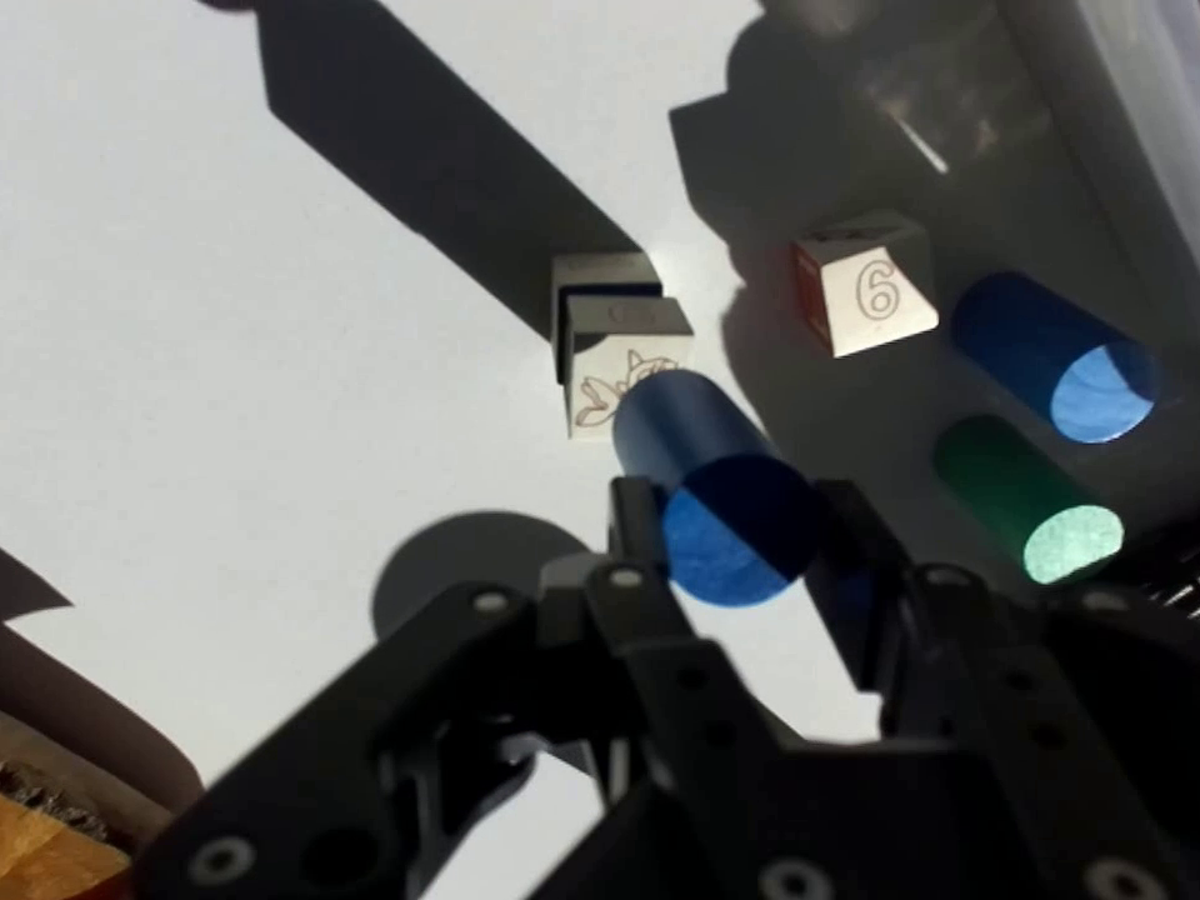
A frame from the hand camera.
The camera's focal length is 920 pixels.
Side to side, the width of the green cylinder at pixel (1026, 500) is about 0.027 meters.
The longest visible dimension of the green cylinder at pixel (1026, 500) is 0.063 meters.
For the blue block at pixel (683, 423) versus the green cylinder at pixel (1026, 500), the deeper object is the green cylinder.
